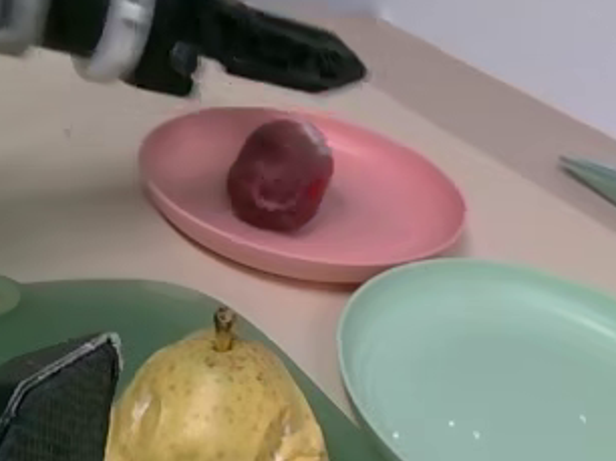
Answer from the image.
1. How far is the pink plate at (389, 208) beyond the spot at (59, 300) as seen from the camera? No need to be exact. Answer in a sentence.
The pink plate at (389, 208) is 15 cm farther back.
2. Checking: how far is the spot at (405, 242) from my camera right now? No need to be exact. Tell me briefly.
Estimated at 46 cm.
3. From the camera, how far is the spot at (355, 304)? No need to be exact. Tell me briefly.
36 cm, roughly.
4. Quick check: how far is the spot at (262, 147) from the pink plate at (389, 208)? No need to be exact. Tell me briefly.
About 10 cm apart.
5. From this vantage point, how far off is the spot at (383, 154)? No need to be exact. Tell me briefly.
Around 53 cm.
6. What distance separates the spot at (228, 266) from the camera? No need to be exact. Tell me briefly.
Maybe 41 cm.
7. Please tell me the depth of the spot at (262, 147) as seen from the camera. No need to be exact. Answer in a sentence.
The camera is 43 cm from the spot at (262, 147).
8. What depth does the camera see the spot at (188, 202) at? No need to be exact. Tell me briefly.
Depth: 45 cm.
